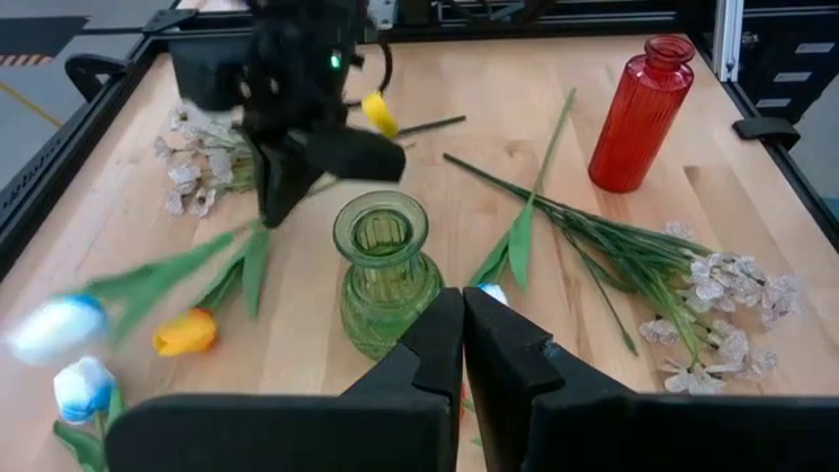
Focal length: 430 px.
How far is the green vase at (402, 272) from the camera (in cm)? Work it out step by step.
True size ≈ 5.9 cm
Endpoints: (344, 279), (438, 269)
Apparent size = √((438 - 344)² + (279 - 269)²) = 95 px
Distance from the camera = focal length × true size / apparent size = 430 × 5.9 / 95 = 26.7 cm
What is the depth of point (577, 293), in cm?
34.4
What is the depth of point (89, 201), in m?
0.425
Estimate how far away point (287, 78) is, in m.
0.267
